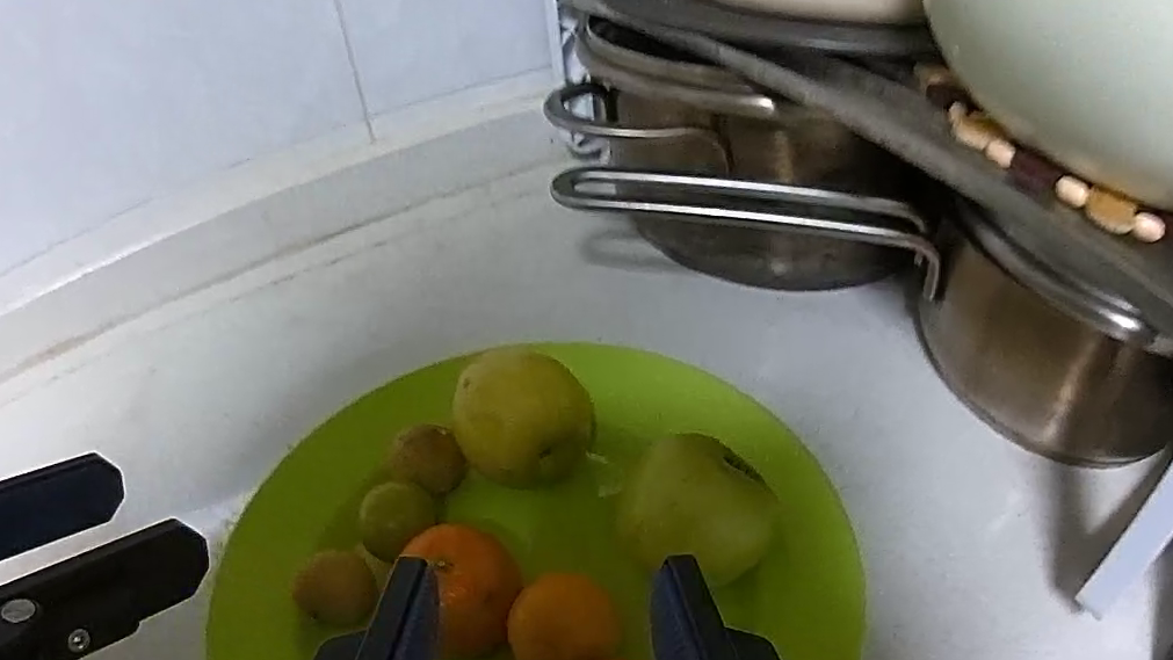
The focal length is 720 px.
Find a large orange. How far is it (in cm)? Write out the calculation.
Location: (478, 577)
Edge pixels: (445, 523), (493, 649)
Size in the image = sqrt((493 - 445)^2 + (649 - 523)^2) = 135 px
Real size ≈ 4.2 cm
Depth = focal length * real size / size in the image = 720 * 4.2 / 135 = 22.4 cm
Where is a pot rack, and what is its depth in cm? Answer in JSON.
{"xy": [866, 89], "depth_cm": 21.7}
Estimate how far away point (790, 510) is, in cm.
23.0
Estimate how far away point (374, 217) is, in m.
0.436
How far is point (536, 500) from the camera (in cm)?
26.4
